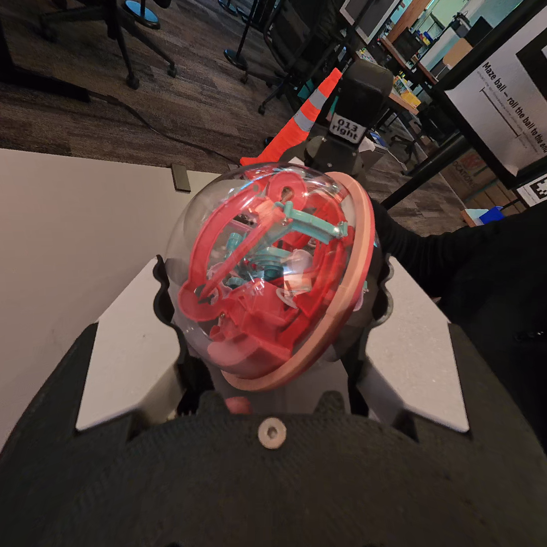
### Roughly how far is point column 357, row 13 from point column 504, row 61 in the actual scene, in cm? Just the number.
144.1

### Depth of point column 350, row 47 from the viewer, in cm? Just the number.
171.1

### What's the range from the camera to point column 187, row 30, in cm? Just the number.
200.4

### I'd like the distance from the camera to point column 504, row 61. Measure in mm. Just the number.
327

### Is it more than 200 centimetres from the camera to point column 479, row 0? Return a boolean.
True

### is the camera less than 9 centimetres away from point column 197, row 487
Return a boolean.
True

